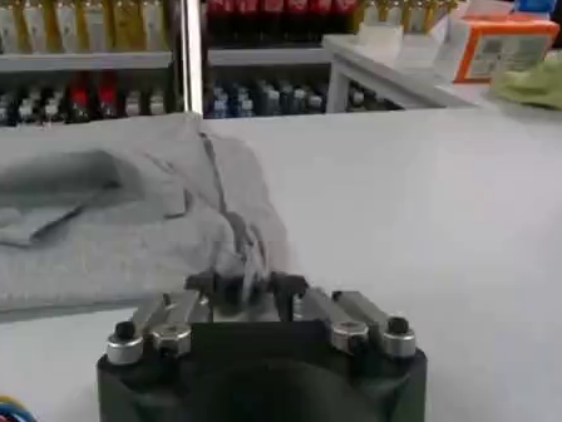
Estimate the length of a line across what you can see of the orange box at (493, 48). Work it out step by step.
Real size ≈ 16.5 cm
Opposite edges: (440, 48), (550, 48)
Size in the image = 550 - 440 = 110 px
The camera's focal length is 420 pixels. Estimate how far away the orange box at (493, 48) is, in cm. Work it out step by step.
Depth = focal length * real size / size in the image = 420 * 16.5 / 110 = 63.0 cm
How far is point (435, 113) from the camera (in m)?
0.487
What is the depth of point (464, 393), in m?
0.168
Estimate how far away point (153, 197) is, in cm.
26.9
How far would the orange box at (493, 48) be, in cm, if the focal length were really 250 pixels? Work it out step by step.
Depth = focal length * real size / size in the image = 250 * 16.5 / 110 = 37.5 cm
